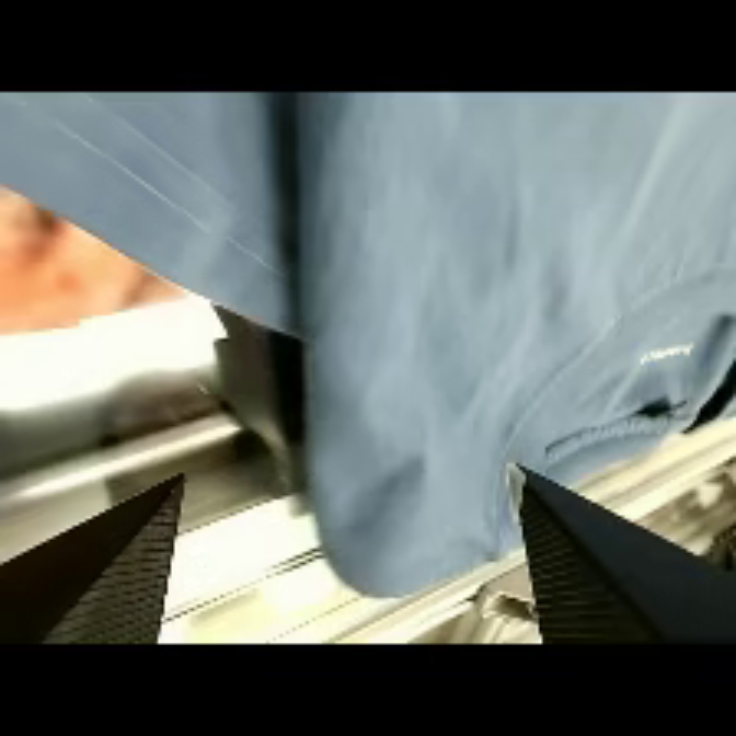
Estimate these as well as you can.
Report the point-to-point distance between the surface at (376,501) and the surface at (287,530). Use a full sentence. The surface at (376,501) and the surface at (287,530) are 1.3 in apart.
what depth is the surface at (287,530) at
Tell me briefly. The surface at (287,530) is at a depth of 10.2 in.
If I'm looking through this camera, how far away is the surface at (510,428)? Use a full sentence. The surface at (510,428) appears at a camera distance of 12.3 in.
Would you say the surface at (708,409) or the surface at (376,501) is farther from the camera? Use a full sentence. Measured from the camera, the farther of the surface at (708,409) and the surface at (376,501) is the surface at (708,409).
